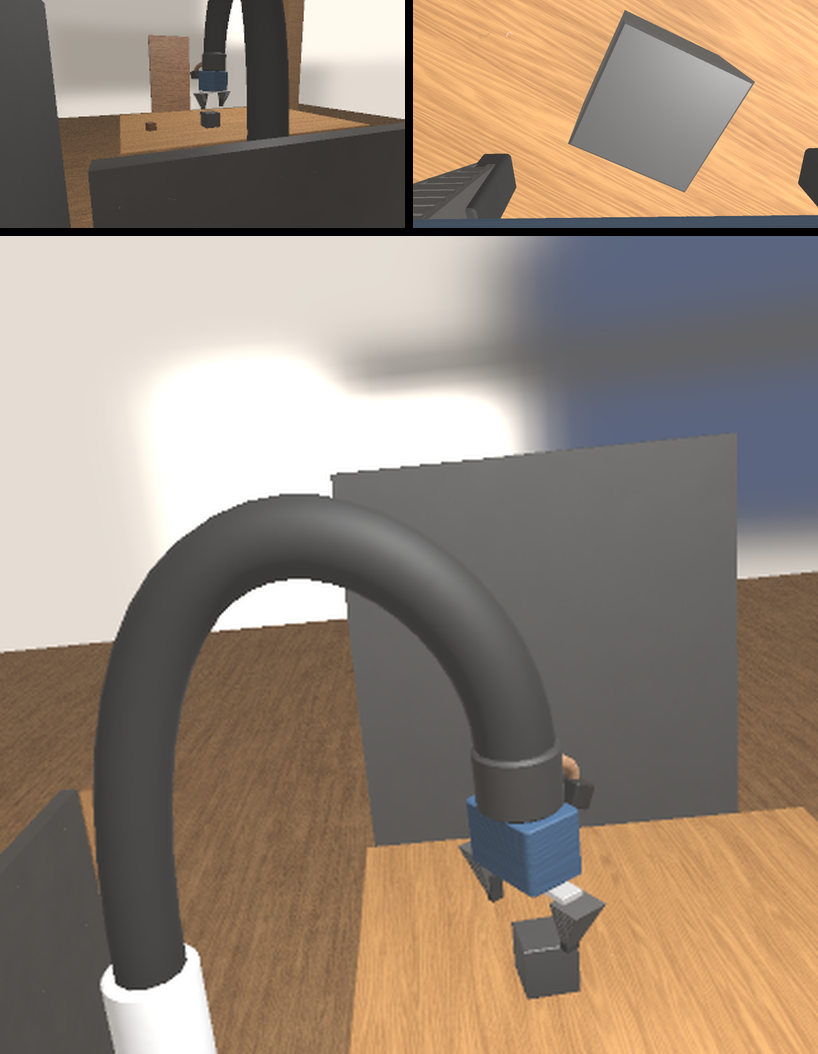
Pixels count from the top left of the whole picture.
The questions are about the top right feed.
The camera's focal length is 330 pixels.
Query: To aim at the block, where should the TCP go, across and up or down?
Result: right 2 mm; up 16 mm
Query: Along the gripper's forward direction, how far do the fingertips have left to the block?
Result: 15 mm
